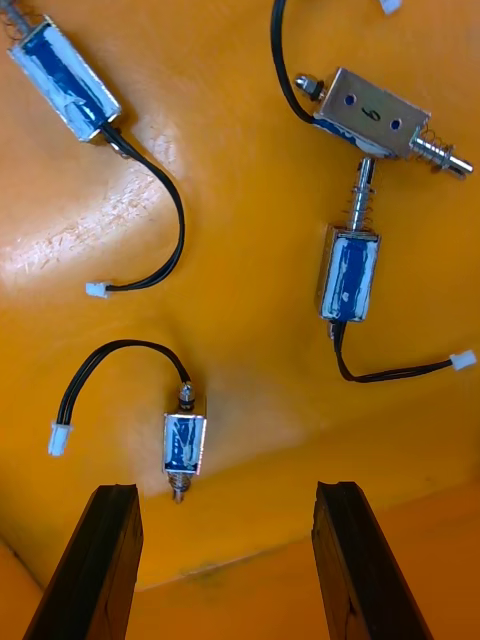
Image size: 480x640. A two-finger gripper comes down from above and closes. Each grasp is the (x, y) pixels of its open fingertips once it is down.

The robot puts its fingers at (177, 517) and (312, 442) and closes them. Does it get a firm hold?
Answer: No

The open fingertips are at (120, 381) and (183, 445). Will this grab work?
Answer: No

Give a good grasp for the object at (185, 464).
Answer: [[71, 328], [222, 487]]

